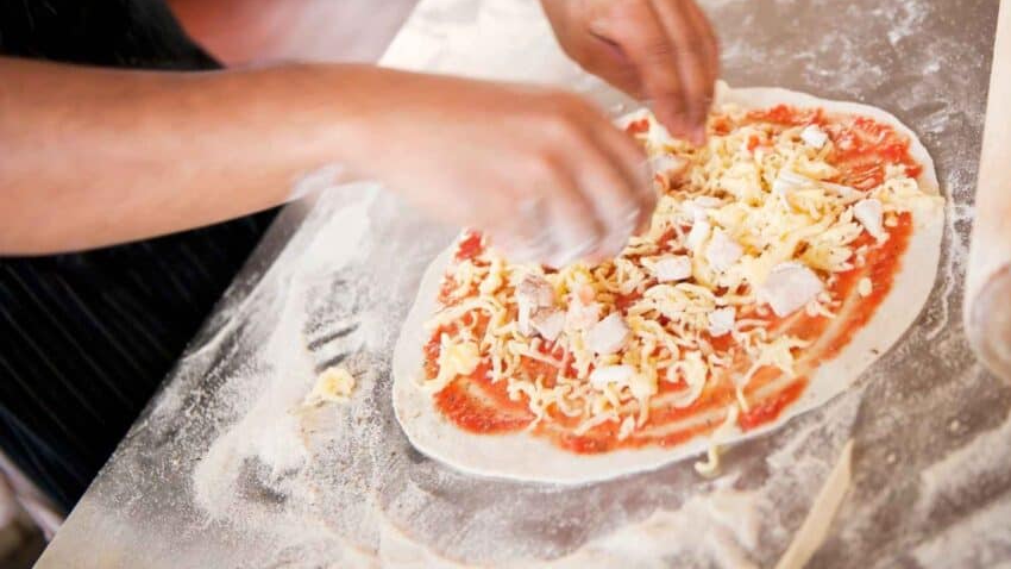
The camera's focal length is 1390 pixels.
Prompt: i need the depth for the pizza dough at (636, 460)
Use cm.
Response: 64.5 centimetres

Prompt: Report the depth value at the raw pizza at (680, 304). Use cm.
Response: 68.4 centimetres

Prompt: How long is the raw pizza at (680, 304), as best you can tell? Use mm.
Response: 290 millimetres

